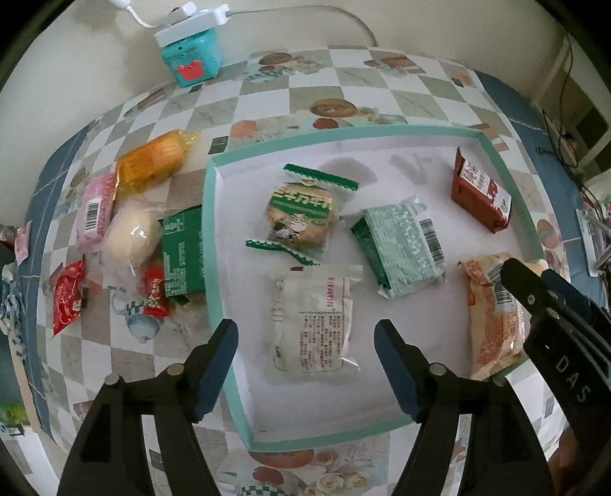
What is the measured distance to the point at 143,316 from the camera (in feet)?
0.571

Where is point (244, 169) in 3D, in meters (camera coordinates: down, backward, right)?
(-0.084, -0.194, -0.054)

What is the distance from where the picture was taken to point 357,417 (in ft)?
0.470

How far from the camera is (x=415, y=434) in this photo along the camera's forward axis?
136 millimetres

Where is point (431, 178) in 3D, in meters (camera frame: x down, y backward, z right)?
(-0.080, -0.190, 0.121)

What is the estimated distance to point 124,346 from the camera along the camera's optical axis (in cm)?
16.7

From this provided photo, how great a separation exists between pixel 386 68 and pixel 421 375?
38.6 centimetres

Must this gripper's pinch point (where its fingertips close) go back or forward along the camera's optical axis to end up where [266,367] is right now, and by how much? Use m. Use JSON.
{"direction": "forward", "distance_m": 0.027}

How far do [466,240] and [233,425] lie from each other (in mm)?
251

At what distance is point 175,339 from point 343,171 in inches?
8.11

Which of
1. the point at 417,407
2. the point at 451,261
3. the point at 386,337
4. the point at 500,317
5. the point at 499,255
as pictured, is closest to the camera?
the point at 417,407

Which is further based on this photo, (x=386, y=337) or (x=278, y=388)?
(x=278, y=388)

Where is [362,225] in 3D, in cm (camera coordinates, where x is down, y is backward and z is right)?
(-2.6, -16.1, 4.1)

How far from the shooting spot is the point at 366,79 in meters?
0.239

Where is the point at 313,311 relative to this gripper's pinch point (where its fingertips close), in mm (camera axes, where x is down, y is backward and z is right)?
(-4, -16, 6)

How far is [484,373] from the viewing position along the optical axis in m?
0.120

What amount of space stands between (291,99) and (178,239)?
20.6 centimetres

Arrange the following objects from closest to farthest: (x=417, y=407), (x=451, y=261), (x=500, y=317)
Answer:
(x=417, y=407)
(x=500, y=317)
(x=451, y=261)

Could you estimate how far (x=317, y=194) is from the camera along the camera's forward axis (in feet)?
0.541

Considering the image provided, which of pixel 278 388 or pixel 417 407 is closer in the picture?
pixel 417 407

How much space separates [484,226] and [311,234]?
6.66 inches

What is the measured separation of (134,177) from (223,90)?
6.96 inches

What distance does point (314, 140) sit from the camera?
0.184 m

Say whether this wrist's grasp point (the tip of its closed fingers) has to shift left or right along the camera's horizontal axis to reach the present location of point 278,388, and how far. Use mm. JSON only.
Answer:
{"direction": "left", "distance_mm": 19}

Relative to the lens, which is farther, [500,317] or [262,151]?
[262,151]

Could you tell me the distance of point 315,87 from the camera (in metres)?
0.236

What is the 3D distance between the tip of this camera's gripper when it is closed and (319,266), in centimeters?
4.4
